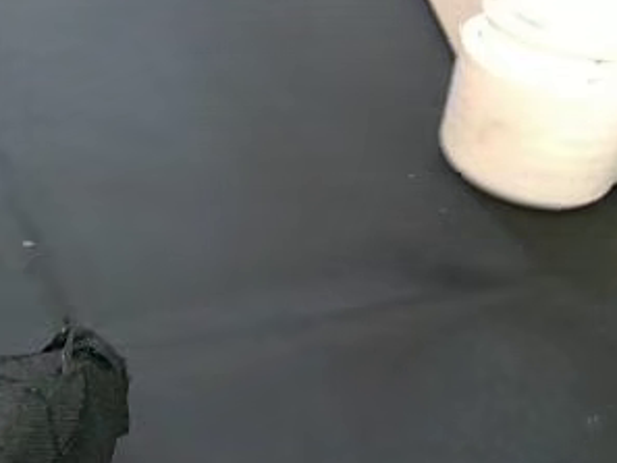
Depth comparison between the spot at x=177, y=183 and the spot at x=277, y=88: which is farther? -> spot at x=277, y=88
Is the camera more than 6 inches away from the spot at x=194, y=225? -> yes
Find the distance between the spot at x=410, y=391 and the camera. I need it in inches. Roughly is fine. -> 8
Please estimate how far the spot at x=580, y=69 lies from the spot at x=177, y=183. I need it in inches. Roughly is fine. -> 5
The spot at x=559, y=146 is less than 4 inches from camera, true? -> no
How far away from the viewer does the spot at x=397, y=304 sit? I need it in inches. Roughly is fine. -> 8
So how far away from us is the spot at x=580, y=69 in this picture? I need it in inches. Roughly is fine. -> 9
